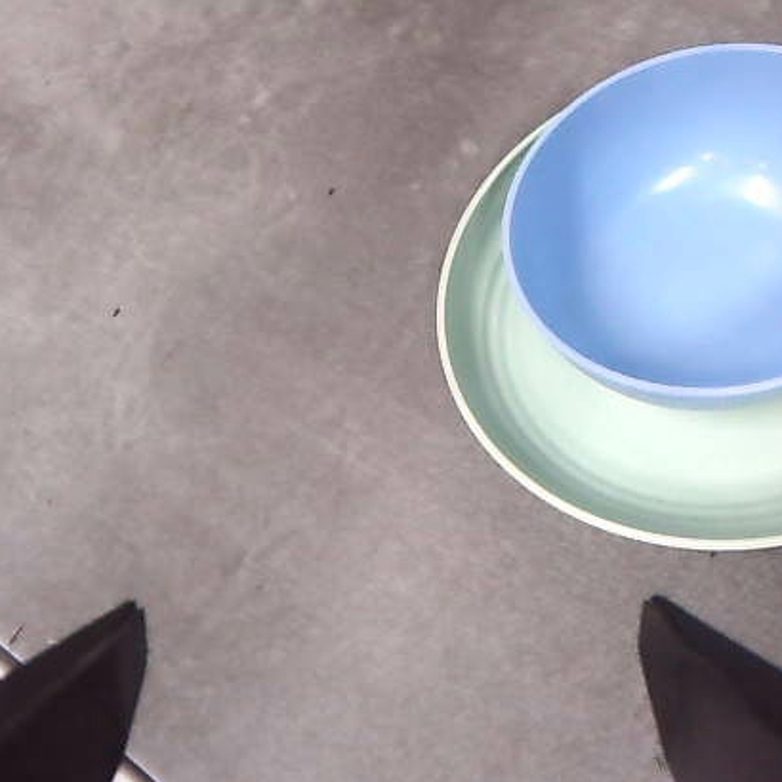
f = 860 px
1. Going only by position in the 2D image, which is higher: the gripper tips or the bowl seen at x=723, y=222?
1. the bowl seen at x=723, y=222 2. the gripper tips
1
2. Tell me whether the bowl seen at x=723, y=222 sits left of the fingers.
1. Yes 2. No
2
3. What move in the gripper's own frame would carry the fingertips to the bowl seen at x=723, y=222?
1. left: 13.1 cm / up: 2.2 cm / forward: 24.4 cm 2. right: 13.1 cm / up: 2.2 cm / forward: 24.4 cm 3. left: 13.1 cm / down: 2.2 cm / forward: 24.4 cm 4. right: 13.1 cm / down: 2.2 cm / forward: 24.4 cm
2
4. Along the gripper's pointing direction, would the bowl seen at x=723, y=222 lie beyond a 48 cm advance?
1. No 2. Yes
1
